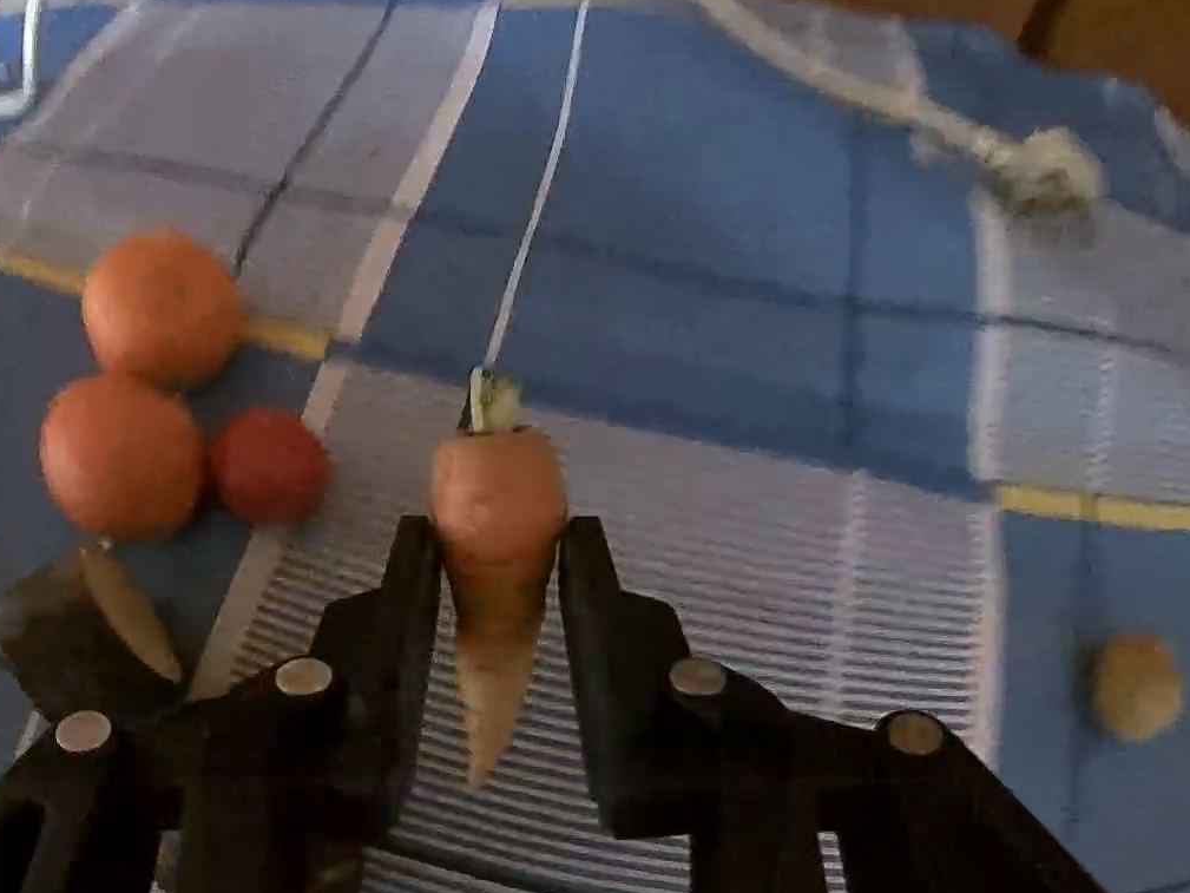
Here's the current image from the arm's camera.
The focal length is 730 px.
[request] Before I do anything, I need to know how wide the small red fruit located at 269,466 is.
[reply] 0.027 metres
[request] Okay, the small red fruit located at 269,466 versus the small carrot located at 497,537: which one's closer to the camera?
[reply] The small carrot
